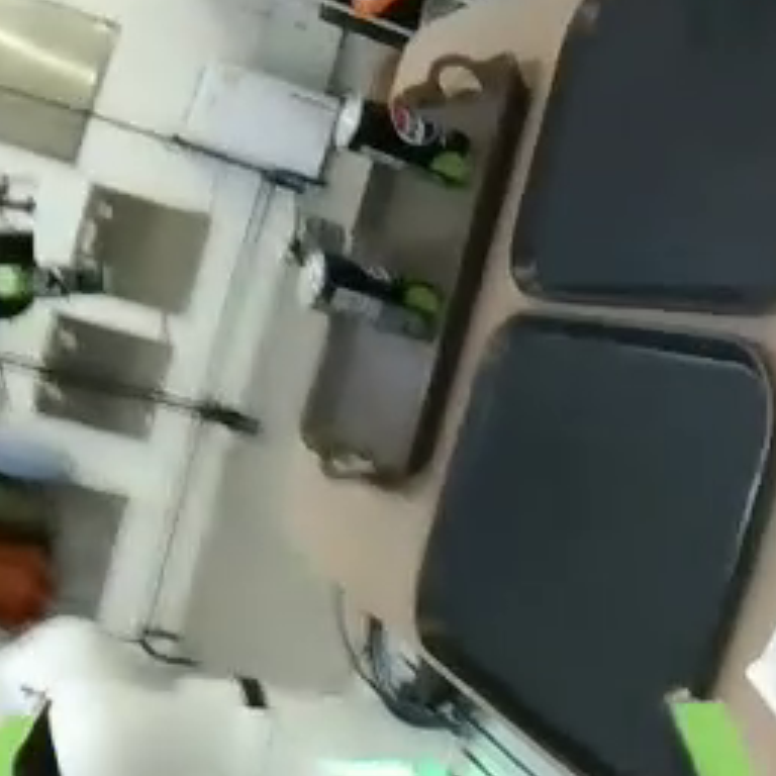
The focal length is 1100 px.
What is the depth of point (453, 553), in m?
0.793
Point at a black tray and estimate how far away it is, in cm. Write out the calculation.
Position in the image: (604, 492)
Endpoints: (538, 741), (648, 328)
Size in pixels = sqrt((648 - 538)**2 + (741 - 328)**2) = 427 px
True size ~ 26.0 cm
Distance from the camera = focal length * true size / size in pixels = 1100 * 26.0 / 427 = 67.0 cm
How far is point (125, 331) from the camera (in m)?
3.770
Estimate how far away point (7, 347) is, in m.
3.624
